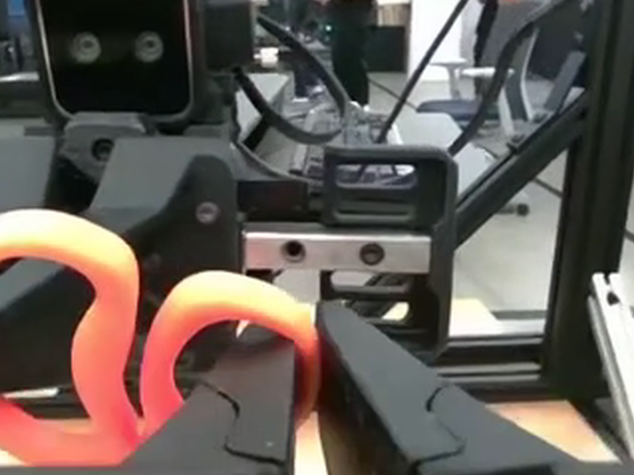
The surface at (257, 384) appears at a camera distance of 7.5 cm.
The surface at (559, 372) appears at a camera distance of 52.6 cm.
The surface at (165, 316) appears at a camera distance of 9.6 cm.
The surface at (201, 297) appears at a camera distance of 9.3 cm.
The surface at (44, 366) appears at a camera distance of 10.8 cm.
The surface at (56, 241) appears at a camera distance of 9.2 cm.
